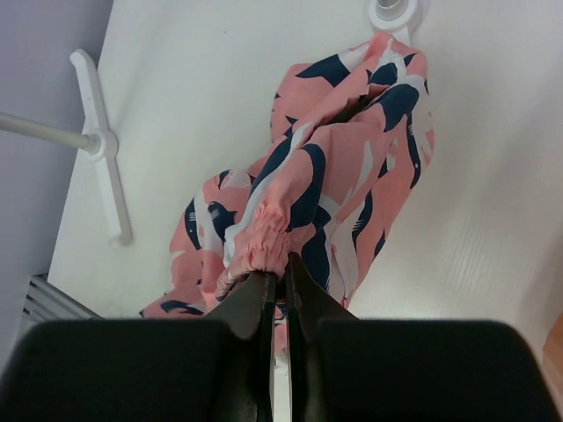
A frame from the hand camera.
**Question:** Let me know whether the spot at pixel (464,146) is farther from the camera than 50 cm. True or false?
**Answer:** False.

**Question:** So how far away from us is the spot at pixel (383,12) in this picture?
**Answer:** 38.8 cm.

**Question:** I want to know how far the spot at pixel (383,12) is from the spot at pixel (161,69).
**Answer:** 36.5 cm.

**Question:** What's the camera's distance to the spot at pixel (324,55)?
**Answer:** 45.3 cm.

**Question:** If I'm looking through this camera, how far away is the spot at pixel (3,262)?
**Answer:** 63.3 cm.

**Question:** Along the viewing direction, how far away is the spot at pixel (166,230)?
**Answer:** 55.2 cm.

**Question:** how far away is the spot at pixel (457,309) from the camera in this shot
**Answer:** 38.0 cm.

